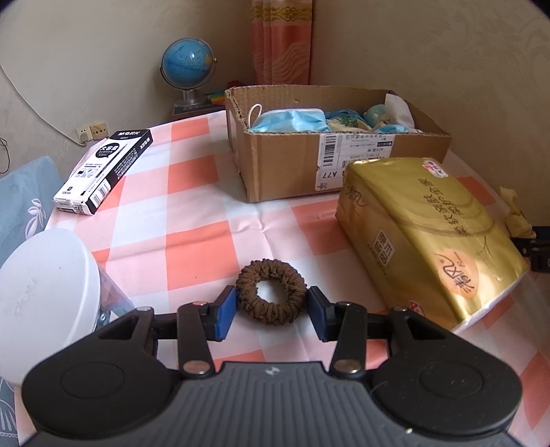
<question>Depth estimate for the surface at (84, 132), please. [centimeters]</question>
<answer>91.9</answer>
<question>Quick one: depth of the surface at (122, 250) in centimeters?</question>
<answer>19.4</answer>
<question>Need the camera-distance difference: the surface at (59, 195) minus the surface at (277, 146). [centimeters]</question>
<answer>2.9</answer>
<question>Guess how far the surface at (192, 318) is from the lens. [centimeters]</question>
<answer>8.8</answer>
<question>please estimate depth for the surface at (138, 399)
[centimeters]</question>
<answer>4.3</answer>
